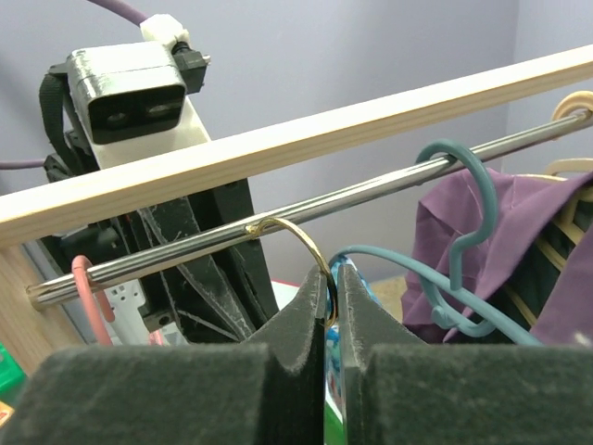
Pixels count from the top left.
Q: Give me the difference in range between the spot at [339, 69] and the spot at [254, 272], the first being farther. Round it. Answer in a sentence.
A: The offset in depth of the spot at [339, 69] relative to the spot at [254, 272] is 54 cm.
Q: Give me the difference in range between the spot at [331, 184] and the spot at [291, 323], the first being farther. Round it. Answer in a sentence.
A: The offset in depth of the spot at [331, 184] relative to the spot at [291, 323] is 77 cm.
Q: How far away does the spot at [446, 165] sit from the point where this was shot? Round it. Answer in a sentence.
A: The spot at [446, 165] lies at roughly 19 cm from the camera.
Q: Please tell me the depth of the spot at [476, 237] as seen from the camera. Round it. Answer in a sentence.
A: The spot at [476, 237] has a depth from the camera of 20 cm.
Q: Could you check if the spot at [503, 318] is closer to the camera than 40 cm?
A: Yes
